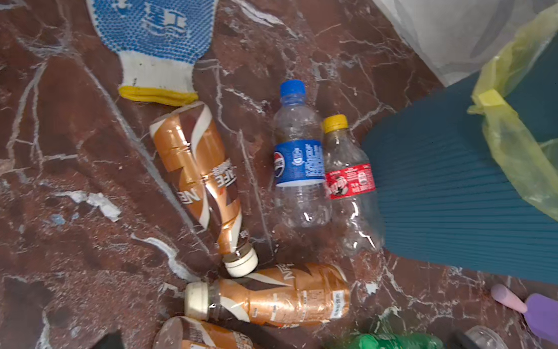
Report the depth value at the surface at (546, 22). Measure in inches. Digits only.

10.5

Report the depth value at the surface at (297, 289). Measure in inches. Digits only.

13.4

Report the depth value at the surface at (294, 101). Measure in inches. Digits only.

15.2

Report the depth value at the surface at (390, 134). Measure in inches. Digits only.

17.2

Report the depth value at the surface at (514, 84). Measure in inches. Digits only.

11.1

